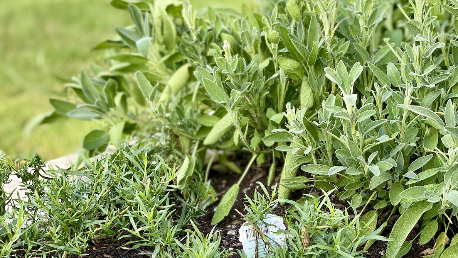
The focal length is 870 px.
1. What's the depth to the broad green leaf at pixel <401, 234>, in cm?
86.5
2. Quick one: depth of the white plant tag with barcode at pixel <258, 240>, in cm?
84.9
3. Estimate the distance that separates the white plant tag with barcode at pixel <258, 240> and the broad green leaf at pixel <401, 234>. [cm]
14.3
4. In this picture, how far from the camera is the spot at pixel <192, 120>, in cm?
101.4
5. Estimate the camera's range to the spot at pixel <69, 191>. [cm]
86.0
6. What is the distance between the camera and the spot at pixel <87, 205>, in cm?
84.9
7. Less than 200 cm from the camera: is that where the spot at pixel <407, 66> is? Write 1 for yes and 0 for no.
1
